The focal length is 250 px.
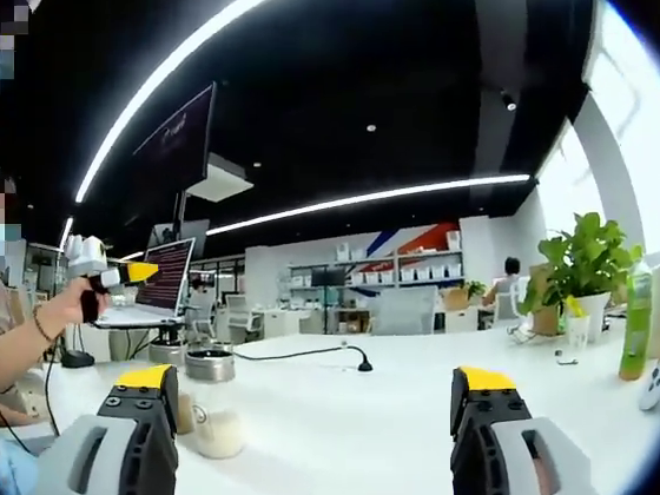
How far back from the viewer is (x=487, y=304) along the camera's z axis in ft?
7.92

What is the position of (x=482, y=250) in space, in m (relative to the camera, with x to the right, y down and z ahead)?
(3.197, 0.029, 4.491)

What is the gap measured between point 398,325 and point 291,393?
1272 millimetres

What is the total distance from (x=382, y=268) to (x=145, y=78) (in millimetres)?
5274

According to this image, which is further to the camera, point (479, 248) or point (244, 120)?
point (479, 248)

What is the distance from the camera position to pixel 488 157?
120.48 inches

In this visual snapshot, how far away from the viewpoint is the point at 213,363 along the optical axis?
0.20 metres

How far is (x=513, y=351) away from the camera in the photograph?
20.17 inches

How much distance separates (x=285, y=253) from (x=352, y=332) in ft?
8.21

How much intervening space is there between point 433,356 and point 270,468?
1.966ft

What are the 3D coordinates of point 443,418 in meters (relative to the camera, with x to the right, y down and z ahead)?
(0.166, 0.239, 0.262)

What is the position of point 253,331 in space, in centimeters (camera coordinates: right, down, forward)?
(-119.8, 133.5, 364.5)

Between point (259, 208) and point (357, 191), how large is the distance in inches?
73.46

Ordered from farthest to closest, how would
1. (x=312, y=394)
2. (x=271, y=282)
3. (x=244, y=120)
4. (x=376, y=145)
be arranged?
(x=271, y=282) > (x=376, y=145) > (x=244, y=120) > (x=312, y=394)

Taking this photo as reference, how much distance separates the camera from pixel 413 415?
29.1cm

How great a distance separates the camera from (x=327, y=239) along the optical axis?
6041mm

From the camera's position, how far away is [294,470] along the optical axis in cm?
17.1

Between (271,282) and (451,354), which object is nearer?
(451,354)

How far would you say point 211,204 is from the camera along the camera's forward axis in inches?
163.34

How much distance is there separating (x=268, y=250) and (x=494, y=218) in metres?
5.40

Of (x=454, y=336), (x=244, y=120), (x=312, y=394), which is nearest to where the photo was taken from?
(x=312, y=394)

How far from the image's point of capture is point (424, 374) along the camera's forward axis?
1.591 feet

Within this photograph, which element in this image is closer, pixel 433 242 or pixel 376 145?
pixel 376 145
